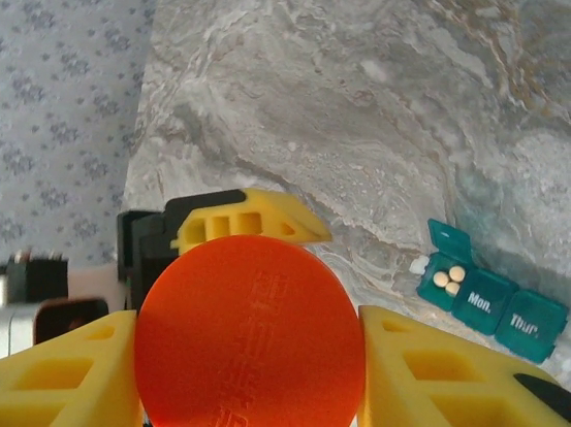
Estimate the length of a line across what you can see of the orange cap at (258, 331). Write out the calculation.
True size: about 4.6 cm
Opposite edges: (136, 331), (360, 331)
Size in pixels = 360 - 136 = 224 px
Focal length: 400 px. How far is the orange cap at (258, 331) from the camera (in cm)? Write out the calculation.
Distance from the camera = focal length * true size / size in pixels = 400 * 4.6 / 224 = 8.2 cm
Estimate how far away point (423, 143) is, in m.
0.333
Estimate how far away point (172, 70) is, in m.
0.620
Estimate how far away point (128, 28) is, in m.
0.715
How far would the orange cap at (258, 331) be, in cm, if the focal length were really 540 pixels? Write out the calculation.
Distance from the camera = focal length * true size / size in pixels = 540 * 4.6 / 224 = 11.1 cm
